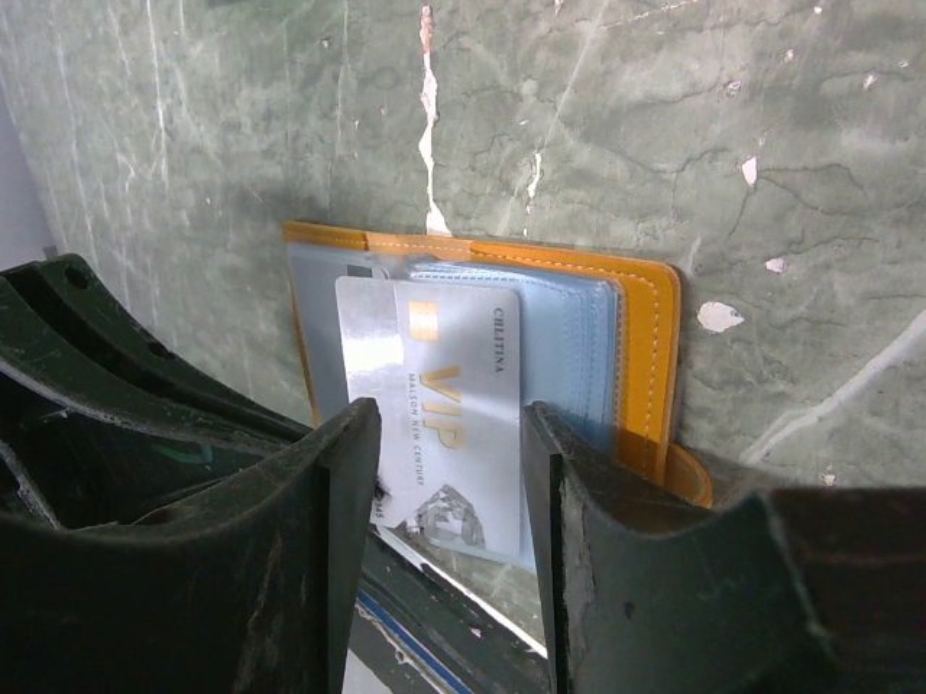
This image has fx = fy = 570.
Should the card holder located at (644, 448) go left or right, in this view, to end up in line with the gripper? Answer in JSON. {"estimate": "left"}
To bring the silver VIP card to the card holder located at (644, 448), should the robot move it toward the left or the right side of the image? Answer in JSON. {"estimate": "right"}
